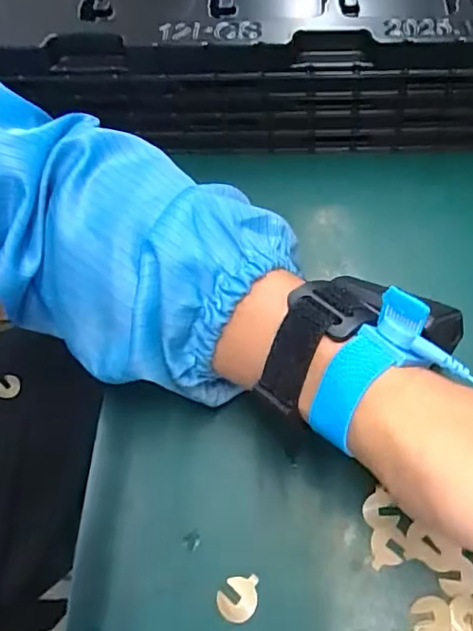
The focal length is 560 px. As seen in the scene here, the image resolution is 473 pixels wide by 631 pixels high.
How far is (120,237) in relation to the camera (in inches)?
11.09

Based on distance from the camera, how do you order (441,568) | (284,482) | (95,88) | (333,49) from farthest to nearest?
(95,88) > (333,49) > (284,482) > (441,568)

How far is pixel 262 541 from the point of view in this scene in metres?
0.274

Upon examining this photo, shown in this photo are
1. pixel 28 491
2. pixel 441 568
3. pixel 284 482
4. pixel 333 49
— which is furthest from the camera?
pixel 28 491

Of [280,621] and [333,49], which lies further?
[333,49]

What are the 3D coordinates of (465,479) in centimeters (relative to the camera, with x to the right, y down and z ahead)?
(7.4, 5.1, 17.3)

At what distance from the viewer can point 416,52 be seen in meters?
0.313

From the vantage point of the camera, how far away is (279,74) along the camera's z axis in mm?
337

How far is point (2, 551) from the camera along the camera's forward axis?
17.02 inches

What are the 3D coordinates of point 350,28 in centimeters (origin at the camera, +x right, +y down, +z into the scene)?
(7.2, -17.9, 32.4)

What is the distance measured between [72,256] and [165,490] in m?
0.126

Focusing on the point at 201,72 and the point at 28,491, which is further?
the point at 28,491

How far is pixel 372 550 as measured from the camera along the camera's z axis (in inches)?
10.36

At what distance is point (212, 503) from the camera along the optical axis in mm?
287

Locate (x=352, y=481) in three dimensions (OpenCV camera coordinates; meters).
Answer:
(0.059, 0.080, 0.277)

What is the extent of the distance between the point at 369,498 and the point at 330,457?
0.027 metres

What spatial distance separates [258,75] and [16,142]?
148mm

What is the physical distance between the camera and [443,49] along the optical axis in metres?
0.311

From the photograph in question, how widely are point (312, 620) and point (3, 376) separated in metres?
0.312

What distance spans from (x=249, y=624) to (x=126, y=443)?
0.355 feet

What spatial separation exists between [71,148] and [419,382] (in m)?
0.210

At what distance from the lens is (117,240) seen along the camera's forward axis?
282mm

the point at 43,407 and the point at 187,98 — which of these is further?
the point at 43,407
